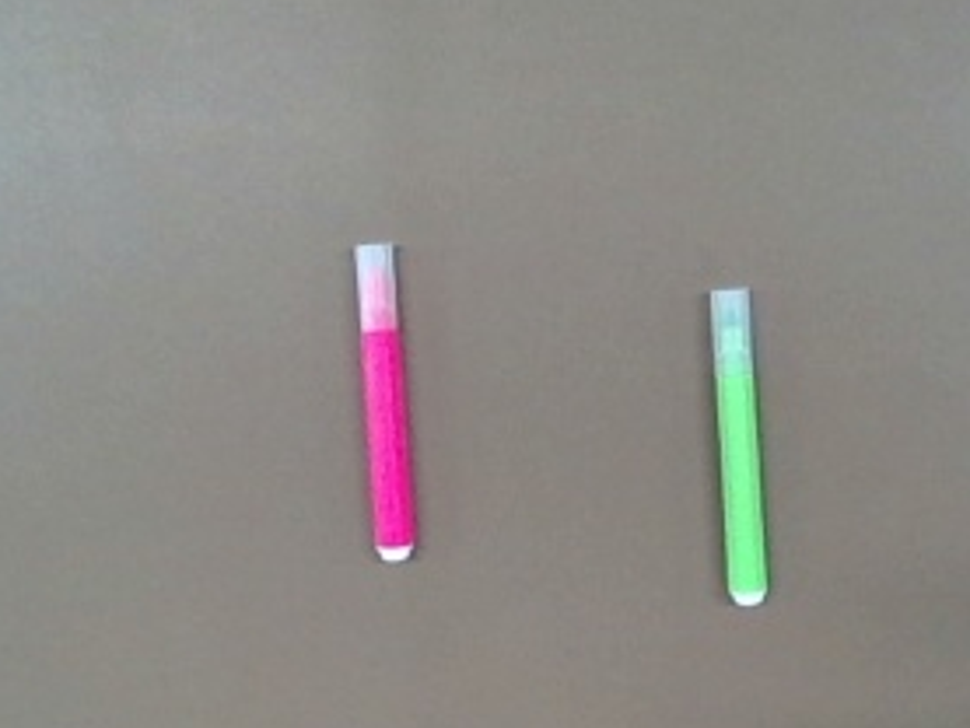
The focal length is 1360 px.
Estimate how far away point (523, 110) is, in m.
0.56
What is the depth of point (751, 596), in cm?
57.8
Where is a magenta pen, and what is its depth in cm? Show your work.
Position in the image: (383, 404)
Edges: (373, 247), (397, 561)
Apparent size = √((397 − 373)² + (561 − 247)²) = 315 px
Actual size ≈ 13.3 cm
Depth = focal length × actual size ÷ apparent size = 1360 × 13.3 ÷ 315 = 57.4 cm
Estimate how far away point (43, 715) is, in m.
0.61
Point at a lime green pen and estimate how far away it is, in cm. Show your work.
Position in the image: (744, 449)
Edges: (730, 288), (748, 606)
Apparent size = √((748 − 730)² + (606 − 288)²) = 319 px
Actual size ≈ 13.4 cm
Depth = focal length × actual size ÷ apparent size = 1360 × 13.4 ÷ 319 = 57.1 cm
